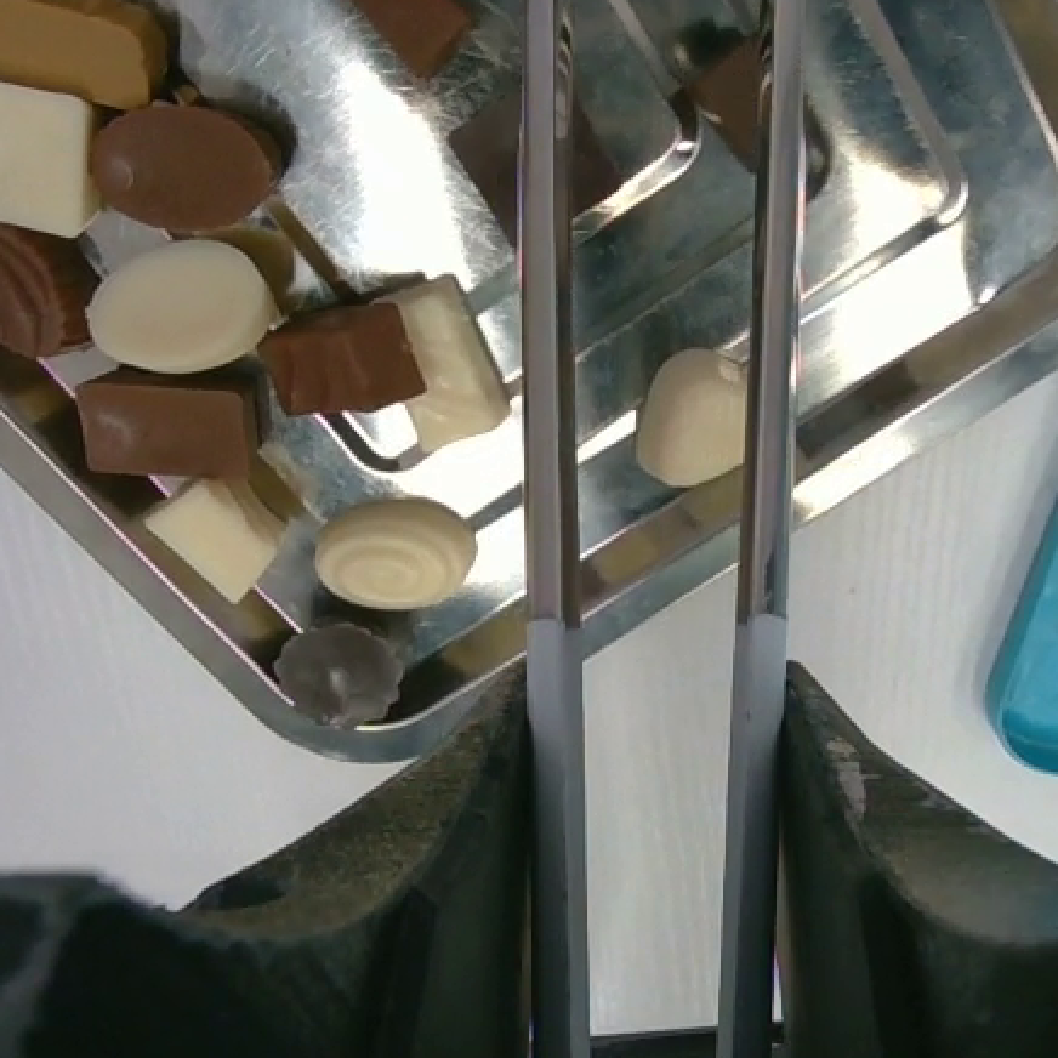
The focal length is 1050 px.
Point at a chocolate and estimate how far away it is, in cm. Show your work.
Pixel: (188, 166)
Edge pixels: (90, 169), (280, 169)
Apparent span = 280 - 90 = 190 px
Actual span ≈ 3.8 cm
Depth = focal length × actual span / apparent span = 1050 × 3.8 / 190 = 21.0 cm
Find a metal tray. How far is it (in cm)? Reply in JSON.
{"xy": [993, 188], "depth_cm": 23.9}
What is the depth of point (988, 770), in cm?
30.9
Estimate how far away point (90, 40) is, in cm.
19.7
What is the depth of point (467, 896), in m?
0.07
